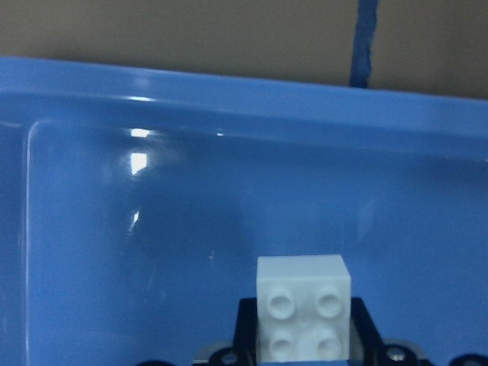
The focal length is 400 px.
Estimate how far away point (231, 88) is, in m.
0.15
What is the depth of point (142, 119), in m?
0.18
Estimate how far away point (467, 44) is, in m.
0.18
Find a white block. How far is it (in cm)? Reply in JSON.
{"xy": [304, 290], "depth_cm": 14.0}
